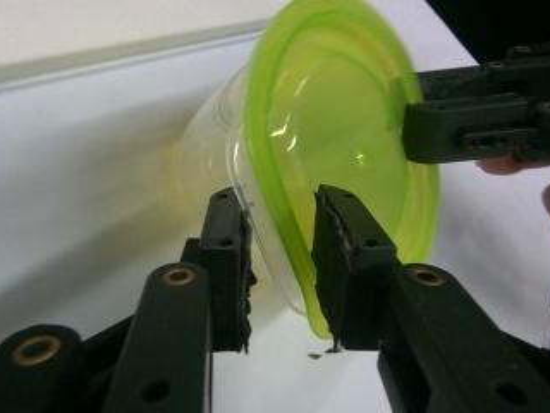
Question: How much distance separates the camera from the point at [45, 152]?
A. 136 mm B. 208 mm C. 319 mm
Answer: A.

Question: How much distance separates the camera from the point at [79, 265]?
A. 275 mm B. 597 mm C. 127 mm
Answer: C.

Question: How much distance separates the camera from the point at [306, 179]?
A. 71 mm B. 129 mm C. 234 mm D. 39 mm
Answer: B.

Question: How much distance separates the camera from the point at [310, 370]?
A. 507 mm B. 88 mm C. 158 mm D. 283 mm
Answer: C.

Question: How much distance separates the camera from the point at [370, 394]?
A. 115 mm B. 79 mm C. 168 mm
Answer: C.

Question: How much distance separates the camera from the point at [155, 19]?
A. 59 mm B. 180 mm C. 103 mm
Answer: B.

